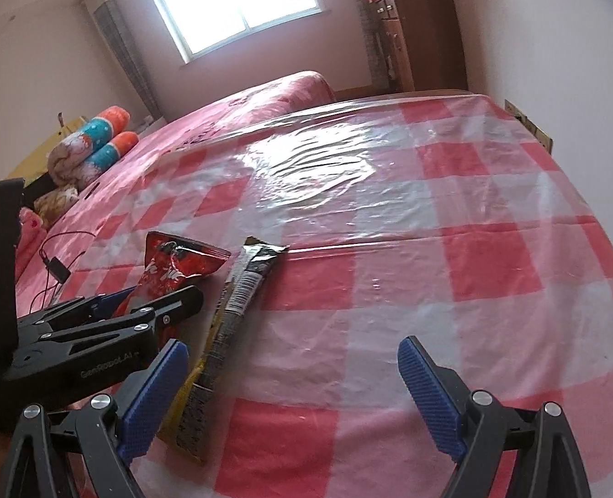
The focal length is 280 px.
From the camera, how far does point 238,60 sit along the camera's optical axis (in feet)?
7.003

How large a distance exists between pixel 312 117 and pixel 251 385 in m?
0.334

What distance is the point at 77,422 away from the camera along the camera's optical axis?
4.7 centimetres

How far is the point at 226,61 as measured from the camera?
84.56 inches

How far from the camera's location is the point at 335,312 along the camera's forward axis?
0.152m

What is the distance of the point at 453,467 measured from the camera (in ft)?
0.256

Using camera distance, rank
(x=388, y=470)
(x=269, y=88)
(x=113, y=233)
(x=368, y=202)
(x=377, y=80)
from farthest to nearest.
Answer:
1. (x=377, y=80)
2. (x=269, y=88)
3. (x=113, y=233)
4. (x=368, y=202)
5. (x=388, y=470)

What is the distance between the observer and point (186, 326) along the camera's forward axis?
17.7cm

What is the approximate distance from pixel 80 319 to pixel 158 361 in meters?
0.121

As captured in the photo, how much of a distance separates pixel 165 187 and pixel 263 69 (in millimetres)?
2396

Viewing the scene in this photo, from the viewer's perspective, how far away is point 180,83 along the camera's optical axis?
2.315 metres

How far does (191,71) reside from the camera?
87.56 inches

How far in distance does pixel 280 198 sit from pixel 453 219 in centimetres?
14.5

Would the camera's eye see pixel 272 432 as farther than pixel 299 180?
No

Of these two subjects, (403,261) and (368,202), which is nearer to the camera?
(403,261)

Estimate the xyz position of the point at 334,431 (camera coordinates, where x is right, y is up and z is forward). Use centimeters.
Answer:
(1.3, -8.2, 10.8)

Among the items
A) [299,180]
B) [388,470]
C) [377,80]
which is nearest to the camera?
[388,470]

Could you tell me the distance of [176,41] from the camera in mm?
1990

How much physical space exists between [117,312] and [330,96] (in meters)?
1.584

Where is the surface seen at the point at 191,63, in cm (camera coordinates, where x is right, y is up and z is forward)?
(-110.4, 184.7, 216.6)

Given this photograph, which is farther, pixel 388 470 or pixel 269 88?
pixel 269 88

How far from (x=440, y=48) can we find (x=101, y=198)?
5.674 feet

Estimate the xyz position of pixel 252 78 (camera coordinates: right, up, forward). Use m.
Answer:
(-0.481, 1.596, 2.253)
